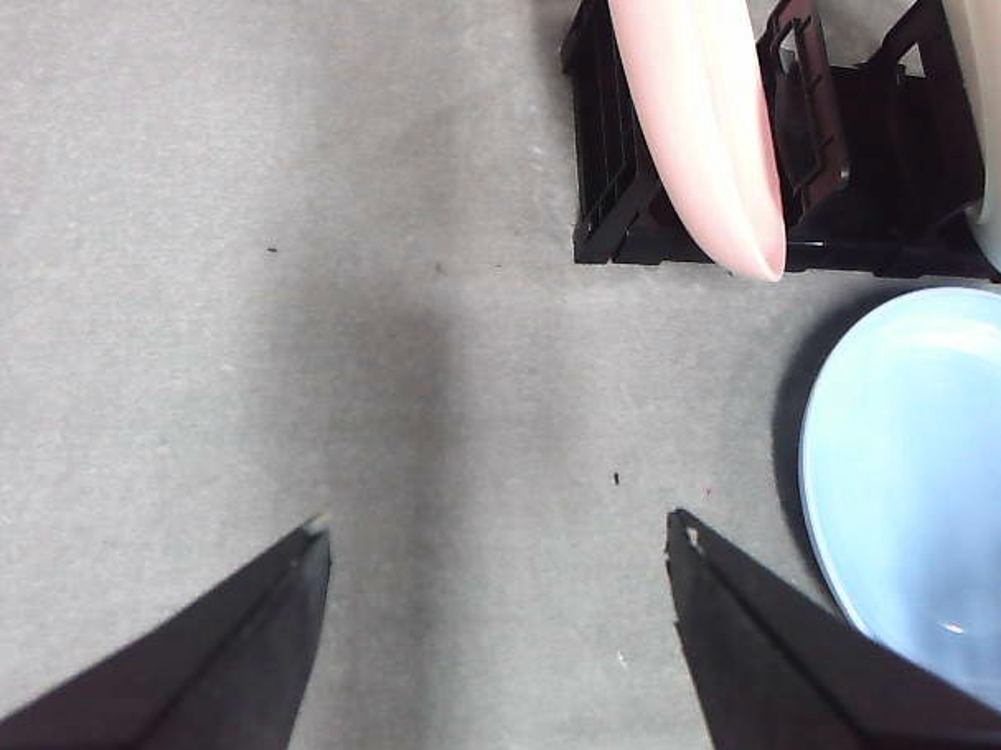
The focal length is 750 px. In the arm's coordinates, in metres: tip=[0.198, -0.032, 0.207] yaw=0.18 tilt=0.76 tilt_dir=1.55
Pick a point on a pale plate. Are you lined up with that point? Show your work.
Pale plate: at (986, 107)
Going straight down, the gripper lands at: (415, 610)
Gap right in the image: about 0.202 m
Gap up in the image: about 0.176 m
Image right, in the arm's axes = (cos(yaw), sin(yaw)) = (cos(0.18), sin(0.18)) = (0.984, 0.179)
Image up, in the arm's axes = (-sin(yaw), cos(yaw)) = (-0.179, 0.984)
Move = gap right * image right + gap up * image up = 0.202 * (0.984, 0.179) + 0.176 * (-0.179, 0.984) = (0.167, 0.209) m
Goal = tip + move = (0.198, -0.032) + (0.167, 0.209) = (0.365, 0.177) m
Length of the move = sqrt(0.167^2 + 0.209^2) = 0.268 m
Lined up (within 0.02 m)? 0.268 >= 0.02, so no
